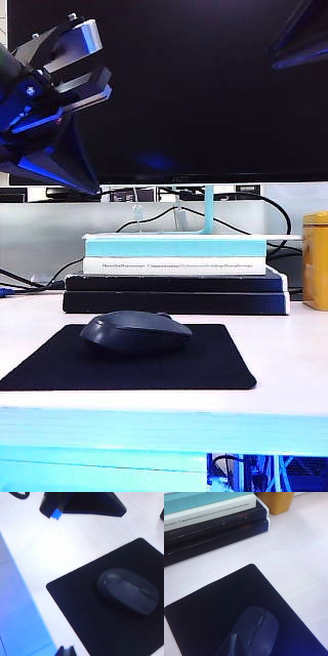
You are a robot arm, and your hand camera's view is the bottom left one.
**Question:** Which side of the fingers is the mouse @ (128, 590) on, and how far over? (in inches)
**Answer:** 2.6 to the right

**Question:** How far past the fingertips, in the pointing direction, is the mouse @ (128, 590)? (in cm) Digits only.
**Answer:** 19.6

